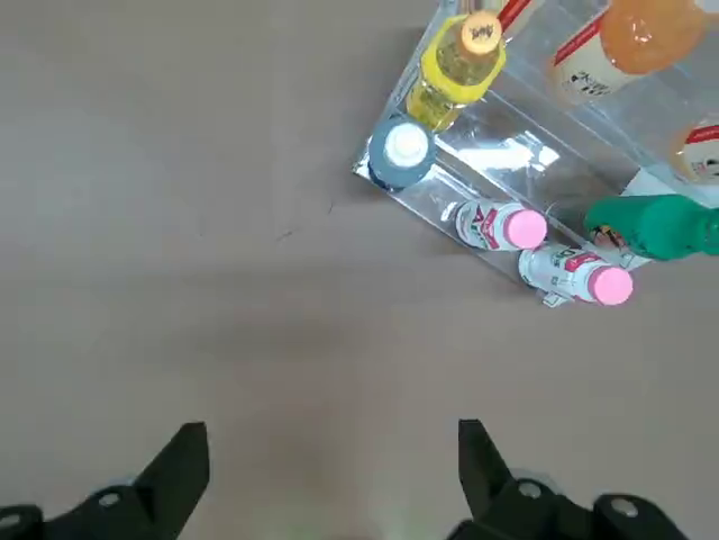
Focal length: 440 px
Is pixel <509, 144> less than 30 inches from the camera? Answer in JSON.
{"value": true}

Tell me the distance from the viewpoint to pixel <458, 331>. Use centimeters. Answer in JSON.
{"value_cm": 65.5}

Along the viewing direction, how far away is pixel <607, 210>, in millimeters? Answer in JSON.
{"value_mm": 490}

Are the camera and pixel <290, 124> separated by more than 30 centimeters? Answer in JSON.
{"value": true}

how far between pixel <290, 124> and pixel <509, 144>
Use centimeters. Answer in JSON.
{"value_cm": 29.9}

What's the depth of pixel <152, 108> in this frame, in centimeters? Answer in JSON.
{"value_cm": 61.0}

